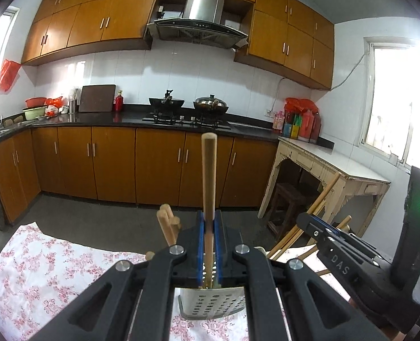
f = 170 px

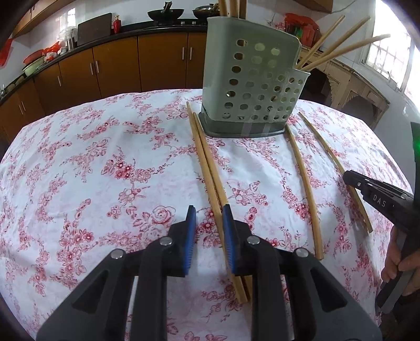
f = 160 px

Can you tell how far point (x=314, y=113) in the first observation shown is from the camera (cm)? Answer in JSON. {"value_cm": 165.4}
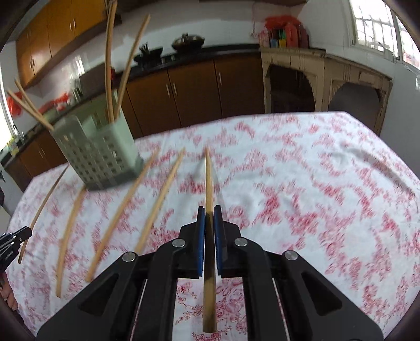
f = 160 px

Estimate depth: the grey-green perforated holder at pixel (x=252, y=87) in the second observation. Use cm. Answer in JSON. {"value_cm": 15.2}
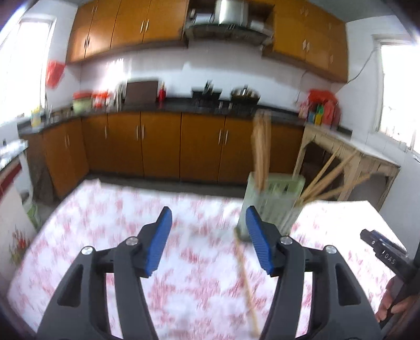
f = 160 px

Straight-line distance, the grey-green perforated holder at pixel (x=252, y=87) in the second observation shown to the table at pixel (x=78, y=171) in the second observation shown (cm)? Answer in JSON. {"value_cm": 21.9}
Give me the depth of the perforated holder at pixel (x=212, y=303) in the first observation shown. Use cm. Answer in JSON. {"value_cm": 20.1}
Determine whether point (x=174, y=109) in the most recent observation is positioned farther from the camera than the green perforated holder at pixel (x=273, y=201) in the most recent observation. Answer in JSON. {"value": true}
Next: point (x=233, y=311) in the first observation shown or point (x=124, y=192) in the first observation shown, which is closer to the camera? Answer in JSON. {"value": "point (x=233, y=311) in the first observation shown"}
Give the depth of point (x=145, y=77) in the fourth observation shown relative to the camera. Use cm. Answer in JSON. {"value_cm": 161.8}
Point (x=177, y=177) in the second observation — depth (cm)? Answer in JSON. {"value_cm": 15.6}
